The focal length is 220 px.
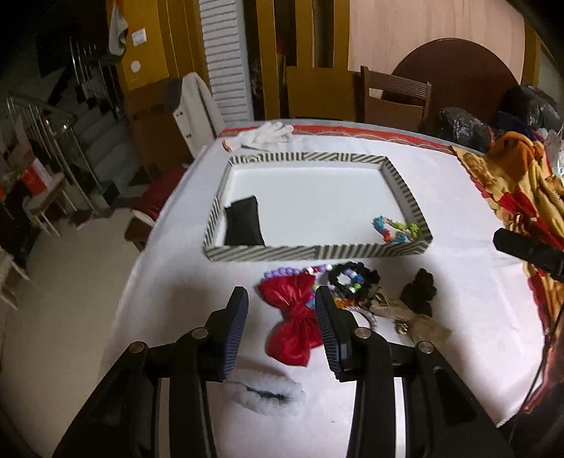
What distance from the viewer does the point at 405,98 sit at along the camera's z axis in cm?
85.3

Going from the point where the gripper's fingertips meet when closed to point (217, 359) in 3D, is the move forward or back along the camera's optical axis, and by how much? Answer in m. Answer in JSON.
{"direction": "back", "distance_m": 0.063}

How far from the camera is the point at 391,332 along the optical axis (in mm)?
225

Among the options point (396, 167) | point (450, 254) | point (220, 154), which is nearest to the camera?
point (450, 254)

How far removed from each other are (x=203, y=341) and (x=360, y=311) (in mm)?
221

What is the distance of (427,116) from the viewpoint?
80.1 centimetres

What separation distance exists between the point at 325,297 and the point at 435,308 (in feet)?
0.798

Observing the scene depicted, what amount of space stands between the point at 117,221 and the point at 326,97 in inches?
71.74

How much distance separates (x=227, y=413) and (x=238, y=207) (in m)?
0.283

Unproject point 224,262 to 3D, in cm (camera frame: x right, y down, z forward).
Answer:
(-8.3, 3.7, 30.0)

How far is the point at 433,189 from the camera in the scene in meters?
0.396

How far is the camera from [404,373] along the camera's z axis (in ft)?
0.200

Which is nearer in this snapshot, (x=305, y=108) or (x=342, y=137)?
(x=342, y=137)

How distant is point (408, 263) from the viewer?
0.933ft

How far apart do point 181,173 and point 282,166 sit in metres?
0.834

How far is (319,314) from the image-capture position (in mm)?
107

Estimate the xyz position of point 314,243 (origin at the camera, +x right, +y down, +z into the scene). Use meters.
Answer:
(0.046, 0.010, 0.313)

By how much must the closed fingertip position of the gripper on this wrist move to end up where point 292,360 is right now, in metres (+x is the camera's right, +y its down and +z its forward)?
(0.011, 0.096, 0.073)

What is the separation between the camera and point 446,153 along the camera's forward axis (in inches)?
20.25

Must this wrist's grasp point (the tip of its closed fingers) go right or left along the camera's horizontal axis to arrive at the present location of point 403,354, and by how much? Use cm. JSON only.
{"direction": "right", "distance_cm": 4.7}

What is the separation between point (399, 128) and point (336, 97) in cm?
35.3

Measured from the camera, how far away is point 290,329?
0.221 metres

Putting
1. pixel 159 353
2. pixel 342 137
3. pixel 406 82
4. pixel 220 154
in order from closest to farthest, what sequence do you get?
pixel 159 353, pixel 220 154, pixel 342 137, pixel 406 82

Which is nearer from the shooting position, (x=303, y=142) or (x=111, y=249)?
(x=303, y=142)

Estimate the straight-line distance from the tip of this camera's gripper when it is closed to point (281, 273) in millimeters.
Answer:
152

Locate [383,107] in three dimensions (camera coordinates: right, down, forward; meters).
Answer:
(0.476, -0.608, 0.808)

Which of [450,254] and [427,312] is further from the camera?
[450,254]
